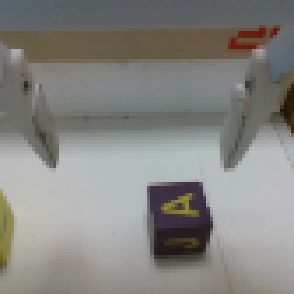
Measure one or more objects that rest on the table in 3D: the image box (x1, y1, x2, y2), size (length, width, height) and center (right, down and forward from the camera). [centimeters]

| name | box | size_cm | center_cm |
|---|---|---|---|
| purple letter cube | [147, 182, 214, 256] | [3.7, 3.4, 3.5] | [1.9, 4.8, 23.7] |

